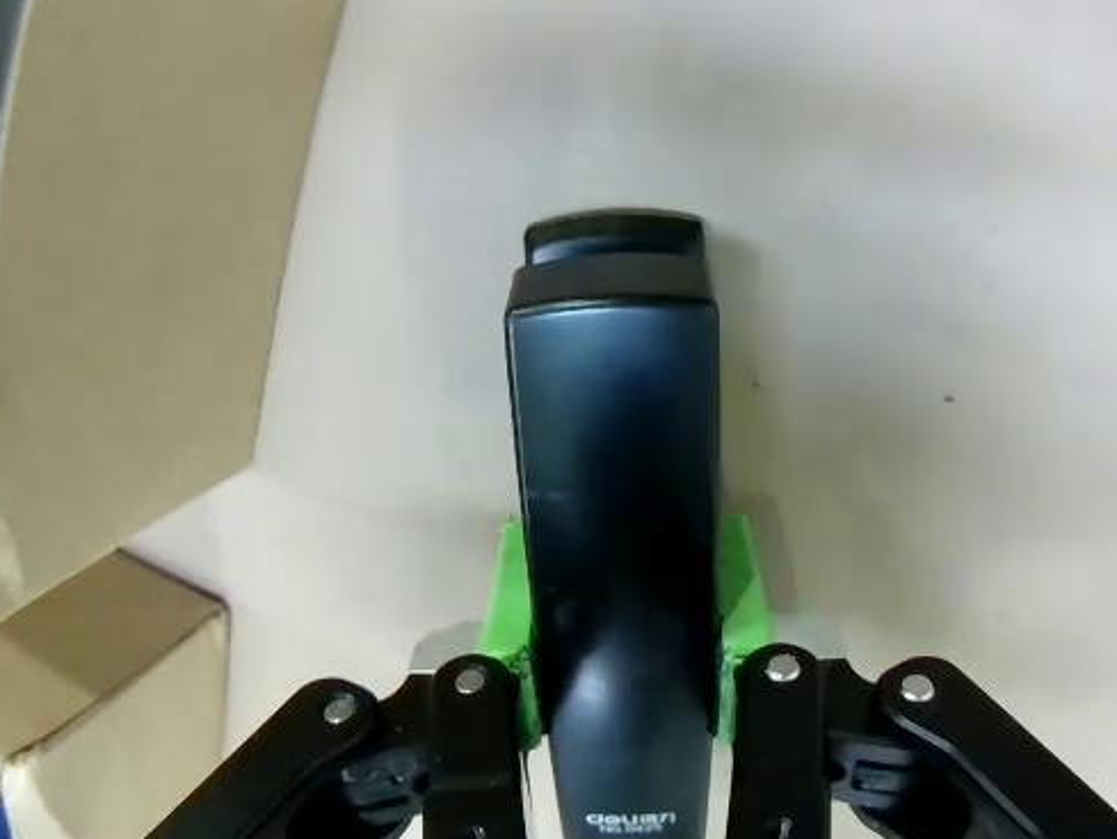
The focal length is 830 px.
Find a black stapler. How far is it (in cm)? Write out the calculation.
Position in the image: (615, 467)
Endpoints: (523, 531), (715, 529)
Size in the image = √((715 − 523)² + (531 − 529)²) = 192 px
Physical size ≈ 2.6 cm
Depth = focal length × physical size ÷ size in the image = 830 × 2.6 ÷ 192 = 11.2 cm
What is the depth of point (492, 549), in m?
0.176
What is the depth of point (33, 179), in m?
0.095
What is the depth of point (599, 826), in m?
0.126
